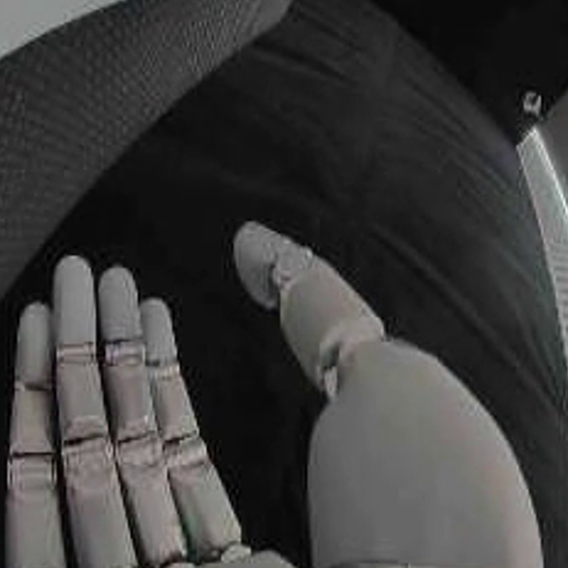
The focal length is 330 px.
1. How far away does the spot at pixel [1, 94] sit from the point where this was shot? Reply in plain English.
That's 141 millimetres.
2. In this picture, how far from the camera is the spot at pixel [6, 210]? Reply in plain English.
That's 185 millimetres.
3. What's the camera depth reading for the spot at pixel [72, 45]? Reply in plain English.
180 millimetres from the camera.
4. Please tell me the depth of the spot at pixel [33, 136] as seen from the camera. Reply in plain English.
Maybe 185 millimetres.
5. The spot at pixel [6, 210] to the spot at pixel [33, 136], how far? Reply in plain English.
They're about 46 millimetres apart.
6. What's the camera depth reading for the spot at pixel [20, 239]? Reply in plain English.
Around 214 millimetres.
